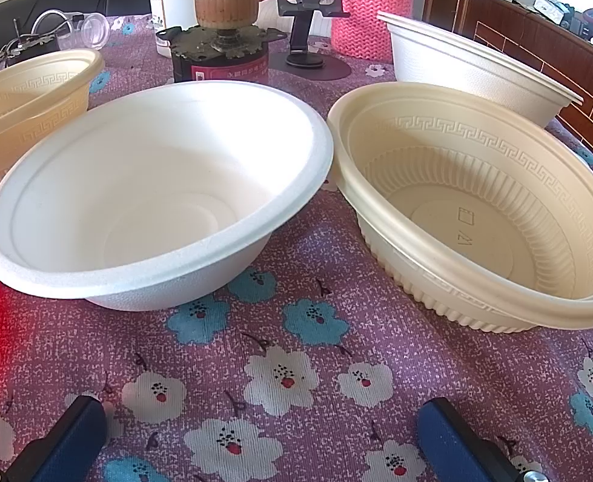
lens-to-spot at pixel (108, 333) distance: 118 mm.
true distance the spot at pixel (168, 241) to the spot at pixel (361, 369): 92 mm.
deeper object, the spot at pixel (166, 315) vs the spot at pixel (507, 267): The spot at pixel (507, 267).
3D dist the spot at pixel (20, 413) to the spot at pixel (166, 315): 66 mm.
